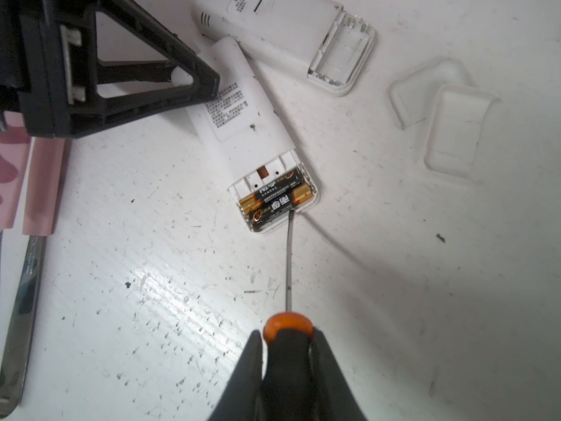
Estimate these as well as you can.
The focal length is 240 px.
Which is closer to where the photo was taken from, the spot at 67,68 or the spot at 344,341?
spot at 67,68
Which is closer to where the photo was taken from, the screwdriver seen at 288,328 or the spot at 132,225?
screwdriver seen at 288,328
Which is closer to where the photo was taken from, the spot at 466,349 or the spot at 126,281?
spot at 466,349
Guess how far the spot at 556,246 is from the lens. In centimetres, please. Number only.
14.0
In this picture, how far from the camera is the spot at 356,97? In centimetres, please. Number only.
16.5
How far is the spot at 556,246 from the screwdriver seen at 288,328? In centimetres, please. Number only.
17.6
